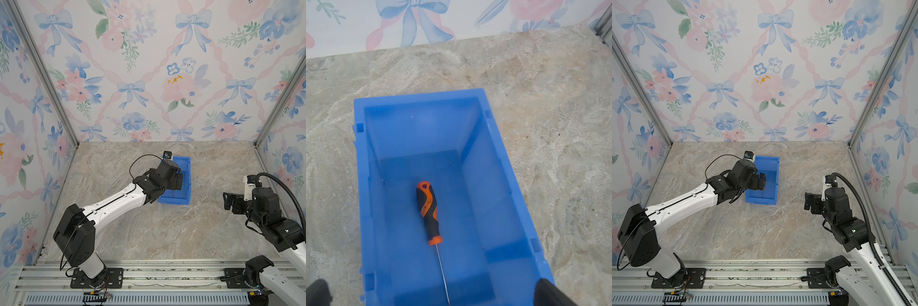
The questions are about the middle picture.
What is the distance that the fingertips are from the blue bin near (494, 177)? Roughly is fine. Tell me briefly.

Measured at the fingertips, my distance to the blue bin near (494, 177) is 162 millimeters.

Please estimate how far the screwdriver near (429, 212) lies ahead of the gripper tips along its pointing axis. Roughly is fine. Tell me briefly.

Along the tool axis, the screwdriver near (429, 212) sits beyond the tool tip by 168 millimeters.

